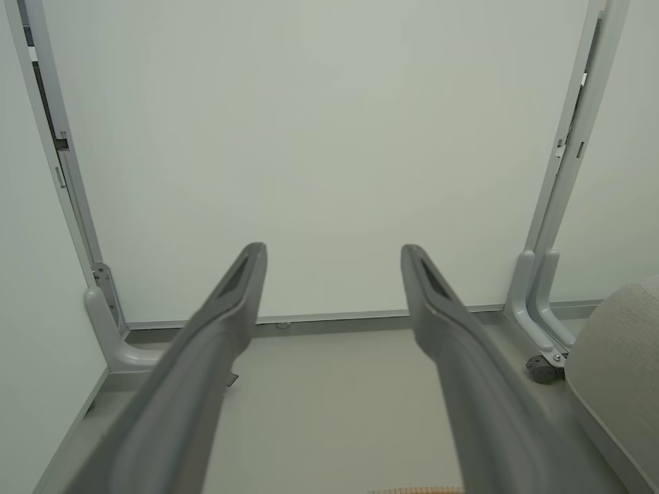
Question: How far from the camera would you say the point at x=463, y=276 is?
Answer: Approx. 821 millimeters

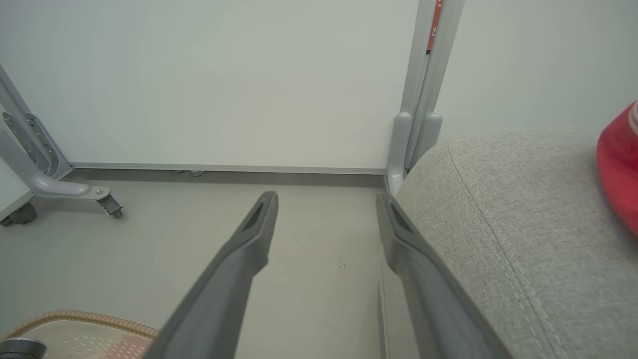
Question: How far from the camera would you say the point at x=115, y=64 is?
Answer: Approx. 524 millimeters

